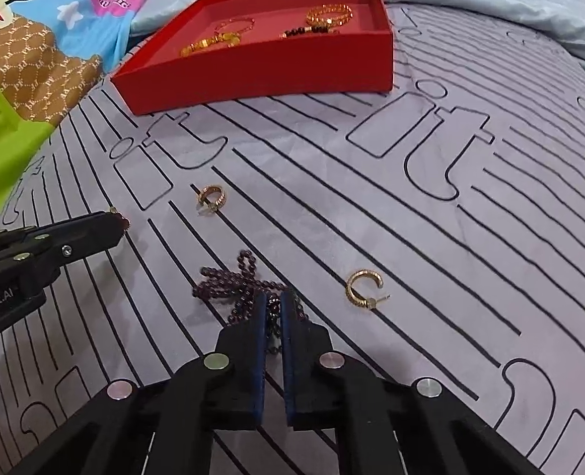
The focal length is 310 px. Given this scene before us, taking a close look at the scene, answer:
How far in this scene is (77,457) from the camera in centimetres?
4.3

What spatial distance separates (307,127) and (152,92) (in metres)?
0.14

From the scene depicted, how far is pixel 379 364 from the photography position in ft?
0.40

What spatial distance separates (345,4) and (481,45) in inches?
7.56

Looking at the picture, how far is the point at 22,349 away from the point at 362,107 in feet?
1.00

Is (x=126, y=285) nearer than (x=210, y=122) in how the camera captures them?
Yes

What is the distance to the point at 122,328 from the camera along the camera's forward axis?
151 millimetres

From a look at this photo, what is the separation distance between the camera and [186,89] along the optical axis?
229 mm

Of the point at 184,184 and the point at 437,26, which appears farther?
the point at 437,26

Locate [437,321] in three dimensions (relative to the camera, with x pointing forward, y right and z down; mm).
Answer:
(127, 66, 38)

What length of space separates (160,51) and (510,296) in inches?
14.88

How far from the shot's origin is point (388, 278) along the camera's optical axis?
0.468 feet

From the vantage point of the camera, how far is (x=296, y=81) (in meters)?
0.21

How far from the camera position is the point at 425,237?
149 millimetres

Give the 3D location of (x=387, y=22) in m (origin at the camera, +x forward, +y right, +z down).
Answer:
(0.179, 0.072, -0.154)

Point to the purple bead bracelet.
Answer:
(232, 282)

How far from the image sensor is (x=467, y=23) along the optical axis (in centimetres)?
26.8

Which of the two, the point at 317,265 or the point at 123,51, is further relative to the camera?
the point at 123,51
